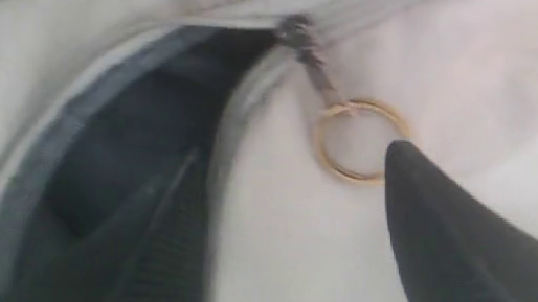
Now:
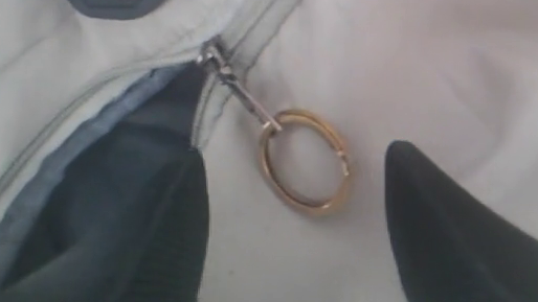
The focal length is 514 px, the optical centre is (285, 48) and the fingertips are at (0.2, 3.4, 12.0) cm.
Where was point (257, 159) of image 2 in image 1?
[310, 132]
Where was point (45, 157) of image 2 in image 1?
[68, 101]
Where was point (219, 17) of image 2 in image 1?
out of view
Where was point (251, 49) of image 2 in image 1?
[337, 33]
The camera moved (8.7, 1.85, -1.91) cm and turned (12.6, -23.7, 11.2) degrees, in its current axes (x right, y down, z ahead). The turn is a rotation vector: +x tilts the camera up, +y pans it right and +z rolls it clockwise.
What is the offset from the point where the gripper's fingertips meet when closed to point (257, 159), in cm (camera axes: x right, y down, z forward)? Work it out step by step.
Same point in image 1: (310, 132)
Lens distortion: small
Without the rotation = (310, 132) rotated by (-12.6, 23.7, -11.2) degrees = (584, 243)
Shift in x = 584 − 257 = 327 px
Pixels from centre = 584 − 285 = 299 px
Depth = (focal length × move right − pixels from centre × move ahead) ÷ shift = (514 × 8.7 − 299 × (-1.91)) ÷ 327 = (4471.8 − (-571.09)) ÷ 327 = 5042.89 ÷ 327 = 15.4 cm
Right of the camera = (x − centre x) × depth ÷ focal length = (257 − 285) × 15.4 ÷ 514 = -0.8 cm
Down from the camera = (y − centre y) × depth ÷ focal length = (159 − 48) × 15.4 ÷ 514 = 3.3 cm
From the fingertips = (right, down, depth) − fingertips = (-0.8, 3.3, 15.4) − (0.2, 3.4, 12.0) = (-1.0, -0.1, 3.4) cm
Between the fingers? no
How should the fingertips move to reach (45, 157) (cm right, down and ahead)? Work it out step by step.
Same point in image 1: (68, 101)
Lens distortion: small
Without the rotation = (68, 101) rotated by (-12.6, 23.7, -11.2) degrees = (312, 232)
Shift in x = 312 − 45 = 267 px
Pixels from centre = 312 − 285 = 27 px
Depth = (focal length × move right − pixels from centre × move ahead) ÷ shift = (514 × 8.7 − 27 × (-1.91)) ÷ 267 = (4471.8 − (-51.57)) ÷ 267 = 4523.37 ÷ 267 = 16.9 cm
Right of the camera = (x − centre x) × depth ÷ focal length = (45 − 285) × 16.9 ÷ 514 = -7.9 cm
Down from the camera = (y − centre y) × depth ÷ focal length = (157 − 48) × 16.9 ÷ 514 = 3.6 cm
From the fingertips = (right, down, depth) − fingertips = (-7.9, 3.6, 16.9) − (0.2, 3.4, 12.0) = (-8.1, 0.2, 4.9) cm
Between the fingers? no
